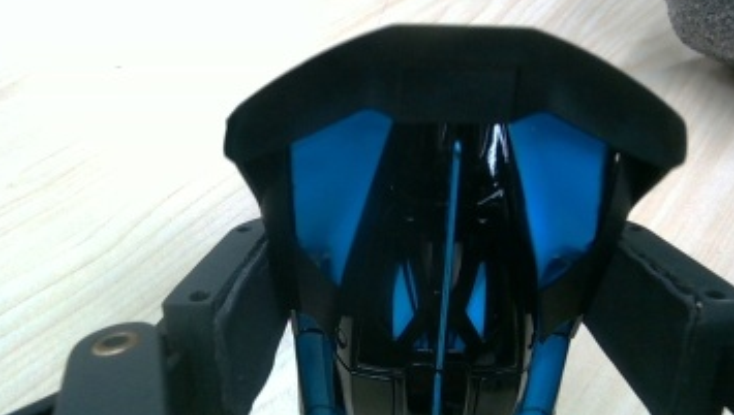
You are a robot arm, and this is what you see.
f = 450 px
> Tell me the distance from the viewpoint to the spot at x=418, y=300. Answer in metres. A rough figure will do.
0.08 m.
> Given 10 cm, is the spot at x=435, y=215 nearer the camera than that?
Yes.
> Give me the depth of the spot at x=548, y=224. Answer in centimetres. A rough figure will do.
7 cm.
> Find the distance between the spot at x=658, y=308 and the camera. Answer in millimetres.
68 mm.
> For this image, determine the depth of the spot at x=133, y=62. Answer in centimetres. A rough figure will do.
27 cm.
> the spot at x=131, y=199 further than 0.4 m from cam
No.
